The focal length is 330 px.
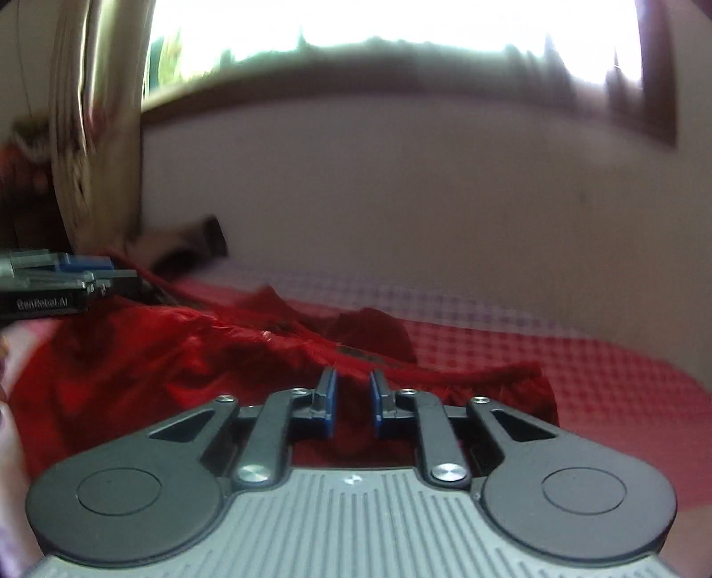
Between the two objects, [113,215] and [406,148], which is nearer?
[406,148]

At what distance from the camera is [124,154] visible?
64.0cm

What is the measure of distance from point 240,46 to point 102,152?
0.429m

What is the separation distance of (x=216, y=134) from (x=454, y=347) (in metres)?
0.535

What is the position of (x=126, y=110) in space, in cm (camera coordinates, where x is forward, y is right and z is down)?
(59.0, -55.3, -46.9)

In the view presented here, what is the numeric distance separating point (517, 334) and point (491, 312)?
0.163 feet

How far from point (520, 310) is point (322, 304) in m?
0.298

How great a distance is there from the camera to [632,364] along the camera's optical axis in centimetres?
34.0

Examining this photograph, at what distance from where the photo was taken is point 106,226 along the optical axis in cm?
67.9

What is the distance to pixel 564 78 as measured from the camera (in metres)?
0.290

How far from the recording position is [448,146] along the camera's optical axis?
39.2cm

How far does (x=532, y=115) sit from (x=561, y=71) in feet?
0.271

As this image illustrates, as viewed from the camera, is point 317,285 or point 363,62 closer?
point 363,62

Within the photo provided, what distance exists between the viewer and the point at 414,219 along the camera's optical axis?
453 millimetres

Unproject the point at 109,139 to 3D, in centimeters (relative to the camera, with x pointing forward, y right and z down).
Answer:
(60.1, -60.1, -40.0)

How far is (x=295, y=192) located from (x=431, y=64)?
28.7 cm

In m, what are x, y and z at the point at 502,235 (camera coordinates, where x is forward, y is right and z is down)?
(0.408, 0.202, -0.086)

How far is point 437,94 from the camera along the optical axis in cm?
36.8

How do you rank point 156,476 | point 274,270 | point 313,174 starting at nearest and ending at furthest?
point 156,476 → point 313,174 → point 274,270

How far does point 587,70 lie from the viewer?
27.2 centimetres

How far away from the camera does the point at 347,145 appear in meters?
0.447

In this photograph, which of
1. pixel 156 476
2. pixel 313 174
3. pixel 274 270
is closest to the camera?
pixel 156 476

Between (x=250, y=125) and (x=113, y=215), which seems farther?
(x=113, y=215)
